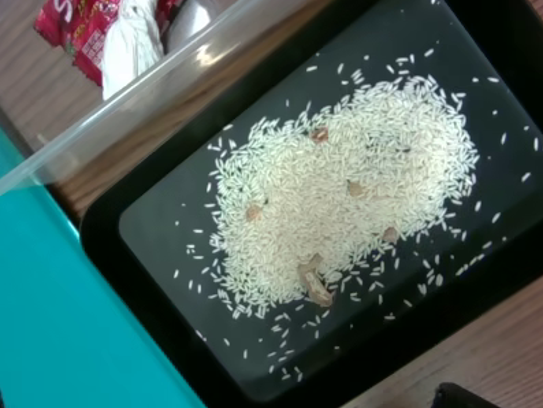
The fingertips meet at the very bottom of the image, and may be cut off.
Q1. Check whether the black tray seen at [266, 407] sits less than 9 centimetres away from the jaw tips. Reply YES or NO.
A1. NO

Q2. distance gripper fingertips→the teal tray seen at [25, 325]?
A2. Approx. 27.0 centimetres

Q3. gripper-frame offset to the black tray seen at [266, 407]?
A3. Right by 3.4 centimetres, down by 16.1 centimetres, forward by 16.2 centimetres

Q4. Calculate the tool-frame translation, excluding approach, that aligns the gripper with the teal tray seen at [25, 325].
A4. Left by 14.1 centimetres, down by 11.8 centimetres

